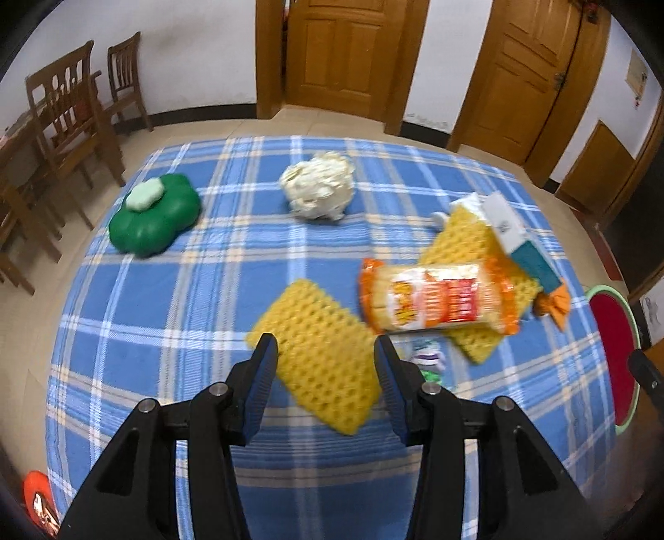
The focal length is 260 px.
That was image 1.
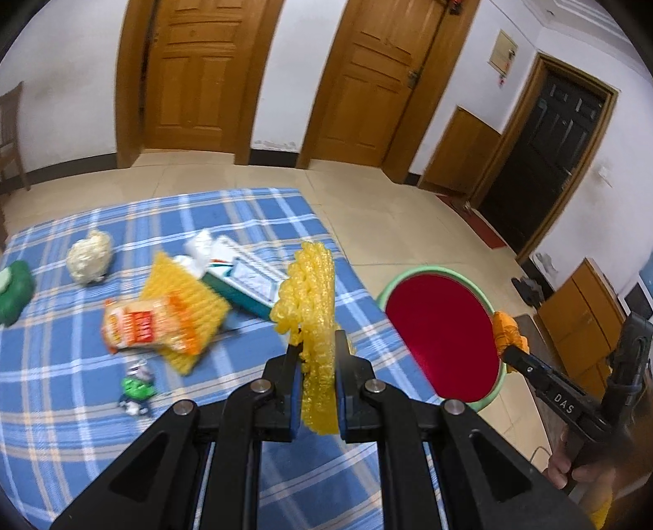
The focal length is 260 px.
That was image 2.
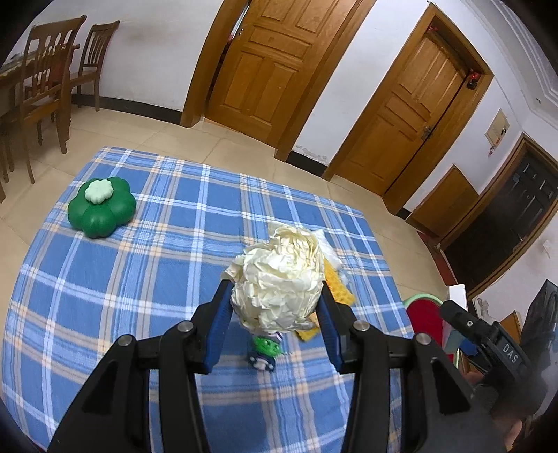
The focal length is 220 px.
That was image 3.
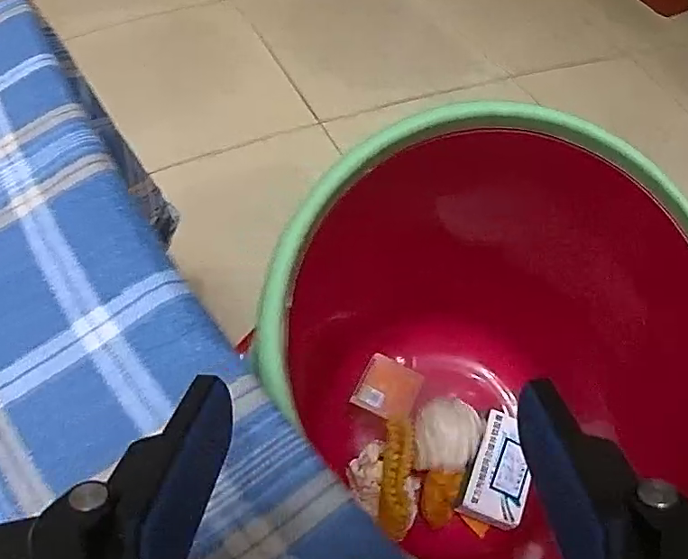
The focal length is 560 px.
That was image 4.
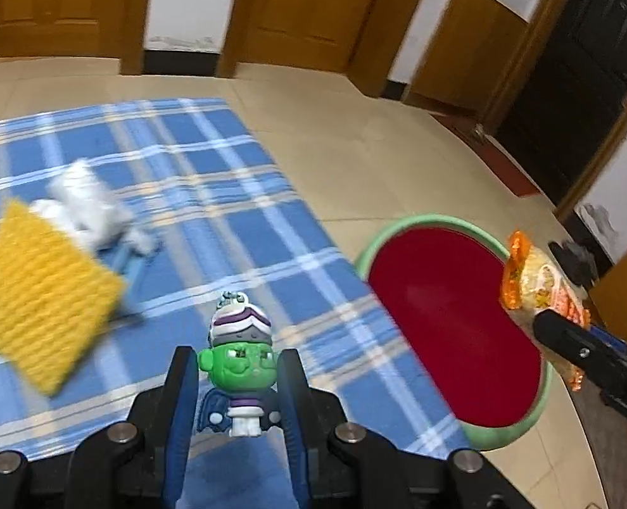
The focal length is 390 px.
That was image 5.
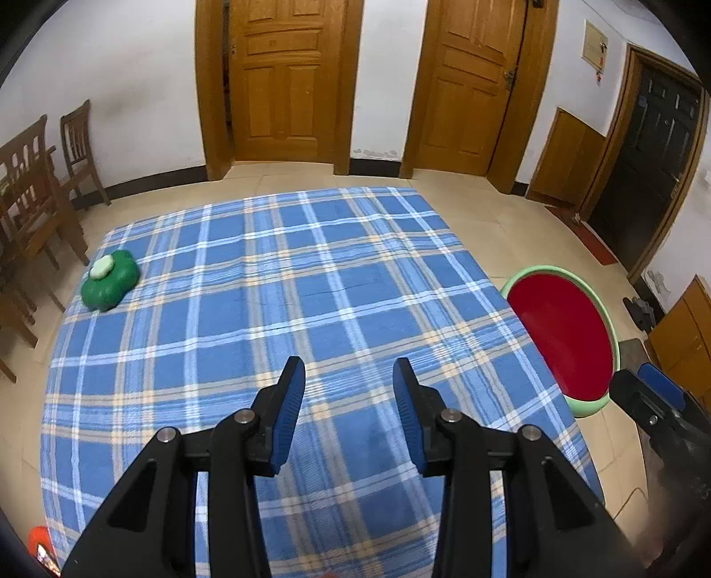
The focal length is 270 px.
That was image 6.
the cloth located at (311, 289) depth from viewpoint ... 28 cm.
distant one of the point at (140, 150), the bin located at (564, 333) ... The point at (140, 150).
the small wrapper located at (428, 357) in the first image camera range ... 13 cm.
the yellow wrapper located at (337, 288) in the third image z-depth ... 22 cm.
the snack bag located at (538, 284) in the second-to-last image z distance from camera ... 19 cm.
